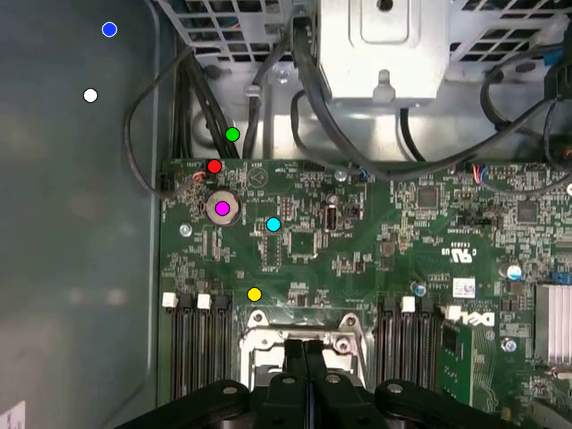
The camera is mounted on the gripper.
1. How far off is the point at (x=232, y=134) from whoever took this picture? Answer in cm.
~23.3 cm
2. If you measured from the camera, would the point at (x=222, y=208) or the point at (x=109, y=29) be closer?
the point at (x=109, y=29)
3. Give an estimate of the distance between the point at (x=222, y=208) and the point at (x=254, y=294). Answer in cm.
~5.5 cm
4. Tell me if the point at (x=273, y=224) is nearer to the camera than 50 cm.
yes
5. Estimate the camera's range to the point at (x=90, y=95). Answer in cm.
~15.0 cm
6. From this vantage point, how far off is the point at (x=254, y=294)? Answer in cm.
~21.6 cm
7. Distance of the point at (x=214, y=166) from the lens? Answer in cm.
~21.9 cm
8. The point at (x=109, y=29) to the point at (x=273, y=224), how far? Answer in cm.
~13.0 cm
